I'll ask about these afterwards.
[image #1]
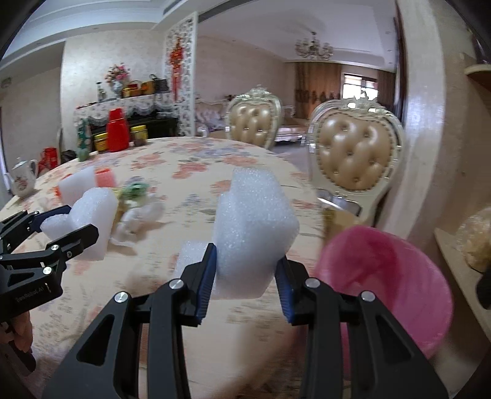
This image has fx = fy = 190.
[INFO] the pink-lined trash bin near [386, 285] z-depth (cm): 28
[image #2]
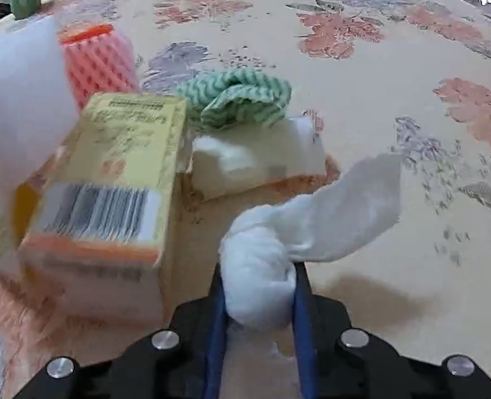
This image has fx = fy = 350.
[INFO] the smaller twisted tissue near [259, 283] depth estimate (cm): 10
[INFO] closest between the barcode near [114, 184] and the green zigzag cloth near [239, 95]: barcode
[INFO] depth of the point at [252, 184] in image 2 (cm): 19
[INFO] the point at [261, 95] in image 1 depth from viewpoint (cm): 127
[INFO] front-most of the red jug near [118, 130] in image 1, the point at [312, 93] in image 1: red jug near [118, 130] in image 1
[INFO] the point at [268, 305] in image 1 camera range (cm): 18
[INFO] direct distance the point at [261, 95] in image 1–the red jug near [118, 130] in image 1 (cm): 103
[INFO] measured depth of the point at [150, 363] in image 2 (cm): 7
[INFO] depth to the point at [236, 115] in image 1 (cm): 141
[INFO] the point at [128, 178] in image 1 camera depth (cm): 50
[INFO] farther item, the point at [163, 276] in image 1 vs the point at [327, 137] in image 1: point at [327, 137] in image 1
